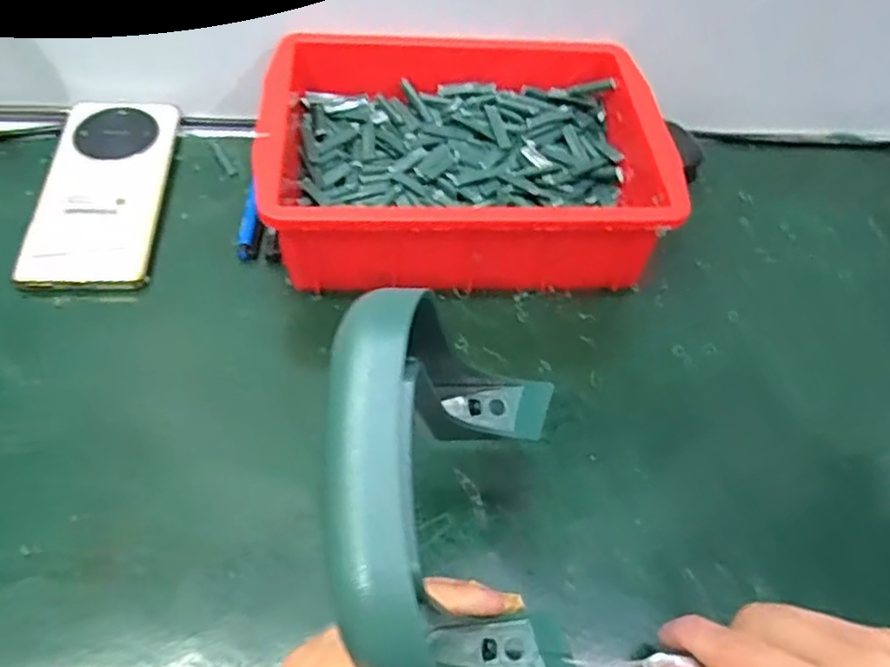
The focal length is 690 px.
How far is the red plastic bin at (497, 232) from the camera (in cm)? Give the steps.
Opposite edges: (251, 169), (690, 169)
Actual span ~ 29.5 cm
Span in the image = 690 - 251 = 439 px
Distance from the camera = focal length * actual span / span in the image = 690 * 29.5 / 439 = 46.4 cm
